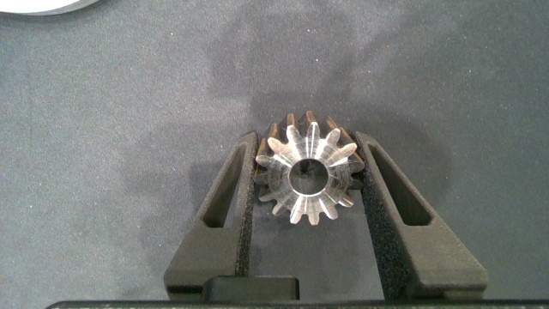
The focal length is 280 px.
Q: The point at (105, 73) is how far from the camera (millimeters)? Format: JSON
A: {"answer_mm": 121}
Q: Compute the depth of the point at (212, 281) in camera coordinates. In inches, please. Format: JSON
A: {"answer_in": 2.4}
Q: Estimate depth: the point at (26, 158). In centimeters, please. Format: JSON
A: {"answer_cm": 13.6}
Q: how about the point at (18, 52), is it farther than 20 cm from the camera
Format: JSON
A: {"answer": false}
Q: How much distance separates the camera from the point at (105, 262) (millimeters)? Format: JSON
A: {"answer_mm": 153}
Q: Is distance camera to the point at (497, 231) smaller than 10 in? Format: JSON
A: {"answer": true}
